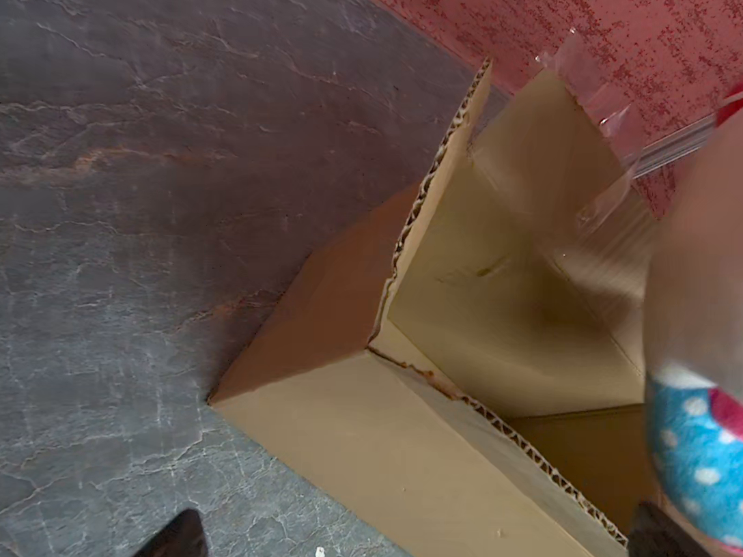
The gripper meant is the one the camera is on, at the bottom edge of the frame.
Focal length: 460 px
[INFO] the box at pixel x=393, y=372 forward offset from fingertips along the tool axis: 7 cm
